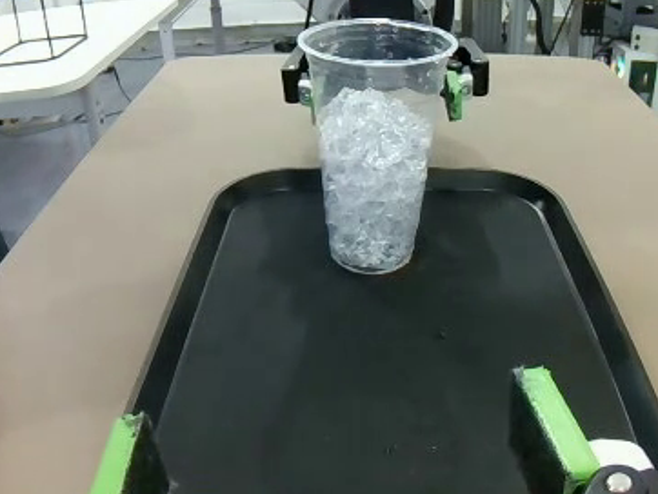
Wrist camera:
1. Is the gap between the camera and the spot at pixel (335, 484) smaller than 19 inches? Write 1 for yes and 0 for no.
1
2. Quick check: how far is the spot at pixel (117, 384) from the cup @ (377, 149)? (in inches)
7.8 inches.
3. How much larger is the depth of the spot at pixel (558, 31) than that of the cup @ (377, 149)? (in inches)
79.1 inches.
4. Can you see whether the spot at pixel (29, 353) or the spot at pixel (24, 153) is farther from the camera?
The spot at pixel (24, 153).
5. Say whether the spot at pixel (117, 384) is located less than 22 inches from the camera that shot this. Write 1 for yes and 0 for no.
1
6. What's the camera depth reading for the spot at pixel (555, 251)? (in inches)
17.4 inches.
7. What's the camera depth reading for the spot at pixel (651, 425)? (in inches)
11.7 inches.
